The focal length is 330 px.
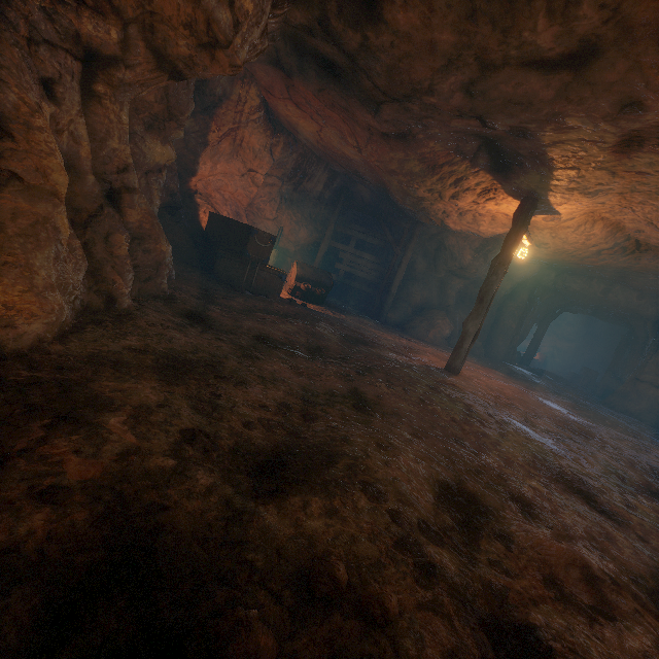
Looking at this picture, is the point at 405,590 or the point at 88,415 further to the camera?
the point at 88,415

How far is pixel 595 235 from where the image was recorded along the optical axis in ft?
31.8

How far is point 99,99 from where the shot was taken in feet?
13.7

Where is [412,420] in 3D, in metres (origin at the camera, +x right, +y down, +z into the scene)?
(1.03, 1.14, 4.11)

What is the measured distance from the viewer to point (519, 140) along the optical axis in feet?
20.1

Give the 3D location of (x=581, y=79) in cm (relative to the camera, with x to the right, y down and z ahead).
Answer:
(307, -304, 401)

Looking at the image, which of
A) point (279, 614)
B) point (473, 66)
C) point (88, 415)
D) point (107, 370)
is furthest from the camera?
point (473, 66)

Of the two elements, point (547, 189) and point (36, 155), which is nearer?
point (36, 155)

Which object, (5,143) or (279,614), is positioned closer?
(279,614)

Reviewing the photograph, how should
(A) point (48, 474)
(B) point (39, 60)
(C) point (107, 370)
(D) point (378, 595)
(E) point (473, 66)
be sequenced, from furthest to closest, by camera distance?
(E) point (473, 66) → (B) point (39, 60) → (C) point (107, 370) → (A) point (48, 474) → (D) point (378, 595)

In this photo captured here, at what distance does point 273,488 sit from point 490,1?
5.05m

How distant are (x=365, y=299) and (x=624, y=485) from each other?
1182cm

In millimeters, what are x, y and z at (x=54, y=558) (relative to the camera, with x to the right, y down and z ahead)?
(-1079, 898, 1291)

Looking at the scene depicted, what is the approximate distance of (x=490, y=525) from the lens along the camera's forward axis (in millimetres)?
2559

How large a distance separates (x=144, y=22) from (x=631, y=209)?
10.4 meters

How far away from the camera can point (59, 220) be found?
9.74ft

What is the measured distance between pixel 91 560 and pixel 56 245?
272 cm

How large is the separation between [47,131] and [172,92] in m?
3.10

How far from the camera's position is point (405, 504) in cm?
230

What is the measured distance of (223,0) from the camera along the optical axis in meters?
3.66

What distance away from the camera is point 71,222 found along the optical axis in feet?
12.9

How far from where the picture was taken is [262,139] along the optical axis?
35.8 ft

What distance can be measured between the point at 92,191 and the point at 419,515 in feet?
16.7
